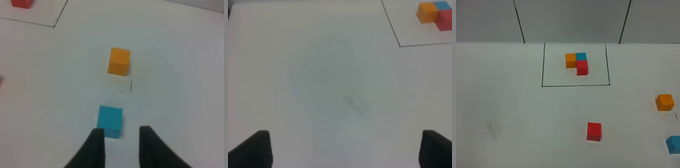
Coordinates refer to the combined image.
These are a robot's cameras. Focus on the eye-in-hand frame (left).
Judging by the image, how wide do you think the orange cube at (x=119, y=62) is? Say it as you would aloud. Five centimetres
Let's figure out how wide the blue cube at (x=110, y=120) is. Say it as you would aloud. Five centimetres
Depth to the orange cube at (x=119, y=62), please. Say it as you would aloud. Forty-one centimetres
